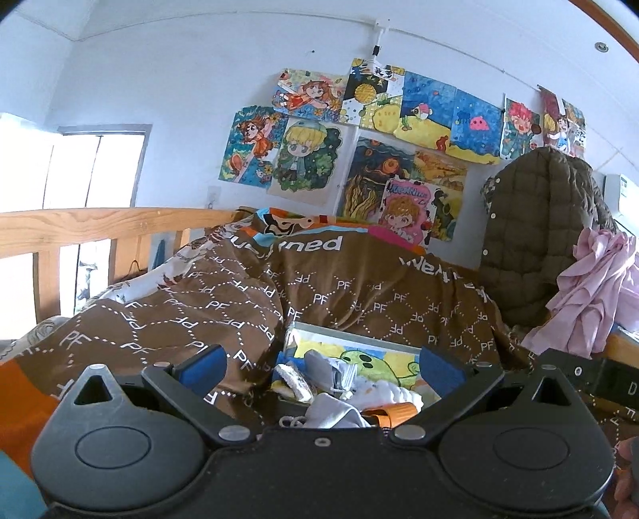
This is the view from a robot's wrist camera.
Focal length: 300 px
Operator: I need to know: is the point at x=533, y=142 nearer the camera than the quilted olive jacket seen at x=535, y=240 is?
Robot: no
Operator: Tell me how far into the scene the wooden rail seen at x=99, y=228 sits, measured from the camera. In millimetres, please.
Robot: 385 mm
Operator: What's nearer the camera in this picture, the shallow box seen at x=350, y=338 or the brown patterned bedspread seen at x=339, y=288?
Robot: the shallow box
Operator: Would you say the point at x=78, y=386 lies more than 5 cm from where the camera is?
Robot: yes
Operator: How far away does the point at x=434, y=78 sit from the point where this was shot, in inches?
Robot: 44.1 in
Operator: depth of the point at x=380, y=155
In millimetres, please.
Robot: 1202 mm
